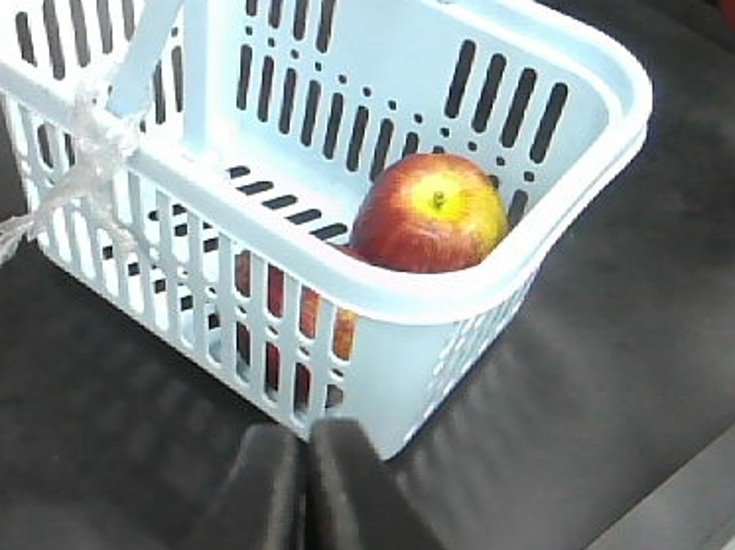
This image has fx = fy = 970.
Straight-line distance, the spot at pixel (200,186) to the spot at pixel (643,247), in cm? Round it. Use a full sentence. The distance separating the spot at pixel (200,186) and the spot at pixel (643,247) is roughly 31 cm.
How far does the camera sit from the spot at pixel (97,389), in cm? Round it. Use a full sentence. The range from the camera to the spot at pixel (97,389) is 45 cm.
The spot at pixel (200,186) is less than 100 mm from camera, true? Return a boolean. false
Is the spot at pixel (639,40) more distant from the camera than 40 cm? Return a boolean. true
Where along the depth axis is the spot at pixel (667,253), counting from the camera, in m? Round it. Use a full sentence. The distance from the camera to the spot at pixel (667,253) is 0.57 m.
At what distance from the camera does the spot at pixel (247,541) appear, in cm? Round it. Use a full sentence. In this image, the depth of the spot at pixel (247,541) is roughly 9 cm.
